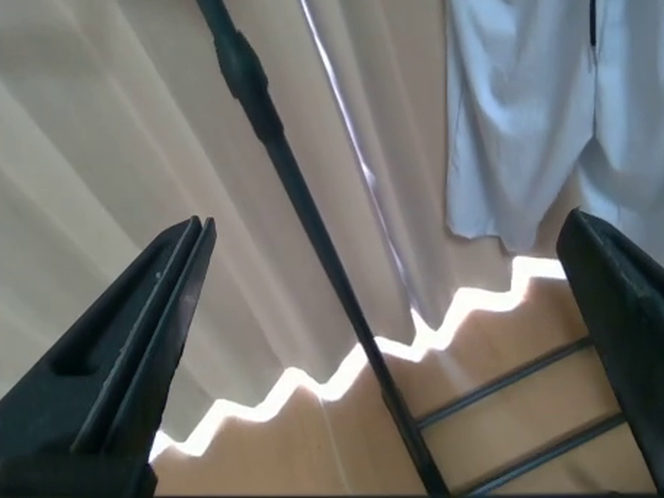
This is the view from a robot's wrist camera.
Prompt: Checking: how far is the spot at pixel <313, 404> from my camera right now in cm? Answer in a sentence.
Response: The spot at pixel <313, 404> is at a depth of 102.6 cm.

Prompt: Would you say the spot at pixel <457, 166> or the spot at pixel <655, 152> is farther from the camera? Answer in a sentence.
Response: Of the two, the spot at pixel <457, 166> and the spot at pixel <655, 152>, the farther is the spot at pixel <457, 166>.

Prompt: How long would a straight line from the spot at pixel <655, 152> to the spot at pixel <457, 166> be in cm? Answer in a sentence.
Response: Measured in 3D, the distance from the spot at pixel <655, 152> to the spot at pixel <457, 166> is 28.0 cm.

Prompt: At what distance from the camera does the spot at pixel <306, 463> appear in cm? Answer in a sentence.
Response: The range from the camera to the spot at pixel <306, 463> is 94.4 cm.

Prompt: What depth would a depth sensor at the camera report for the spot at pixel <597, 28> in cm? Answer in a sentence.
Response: Measured from the camera, the spot at pixel <597, 28> is 44.9 cm away.

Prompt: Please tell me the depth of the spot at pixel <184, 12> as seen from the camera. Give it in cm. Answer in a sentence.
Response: The camera's distance to the spot at pixel <184, 12> comes out to 53.5 cm.

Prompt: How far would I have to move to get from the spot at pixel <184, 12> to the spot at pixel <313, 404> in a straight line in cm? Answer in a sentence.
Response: The spot at pixel <313, 404> lies at a distance from the spot at pixel <184, 12> of about 78.4 cm.

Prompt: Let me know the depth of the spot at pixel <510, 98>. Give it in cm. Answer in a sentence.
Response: From where the picture was taken, the spot at pixel <510, 98> is about 59.4 cm away.

